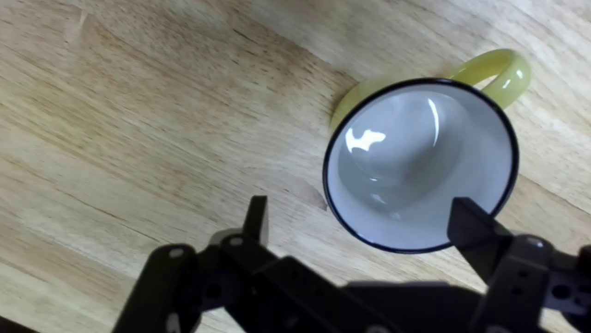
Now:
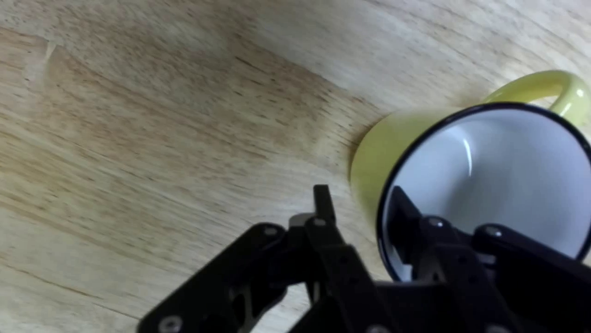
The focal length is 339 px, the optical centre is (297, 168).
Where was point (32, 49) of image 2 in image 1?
[69, 16]
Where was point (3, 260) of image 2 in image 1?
[54, 184]
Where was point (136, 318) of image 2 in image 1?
[153, 238]
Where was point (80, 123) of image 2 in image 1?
[107, 80]
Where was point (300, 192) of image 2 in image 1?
[285, 150]
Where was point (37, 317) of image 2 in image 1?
[80, 230]
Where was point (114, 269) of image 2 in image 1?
[135, 200]
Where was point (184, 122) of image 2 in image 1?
[190, 84]
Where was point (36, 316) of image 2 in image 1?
[79, 229]
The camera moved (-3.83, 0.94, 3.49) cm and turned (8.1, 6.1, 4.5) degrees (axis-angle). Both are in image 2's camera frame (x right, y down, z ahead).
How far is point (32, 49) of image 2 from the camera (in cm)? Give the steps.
Same point in image 1: (69, 16)
Lens distortion: small
With the camera's turn undone = (69, 16) rotated by (-8.1, -6.1, -4.5) degrees = (16, 81)
Disparity in y = 81 - 49 = 32 px
Pixels from centre = 81 - 168 = -87 px
Depth = (focal length * move down - pixels from centre * move ahead) / disparity = (339 * 0.94 - (-87) * 3.49) / 32 = (318.66 - (-303.63)) / 32 = 622.29 / 32 = 19.4 cm
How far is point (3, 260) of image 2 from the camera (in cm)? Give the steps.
Same point in image 1: (54, 184)
Lens distortion: small
With the camera's turn undone = (54, 184) rotated by (-8.1, -6.1, -4.5) degrees = (-8, 259)
Disparity in x = -8 - 3 = -11 px
Pixels from centre = -8 - 297 = -305 px
Depth = (focal length * move right - pixels from centre * move ahead) / disparity = (339 * (-3.83) - (-305) * 3.49) / (-11) = (-1298.37 - (-1064.45)) / (-11) = -233.92 / (-11) = 21.3 cm
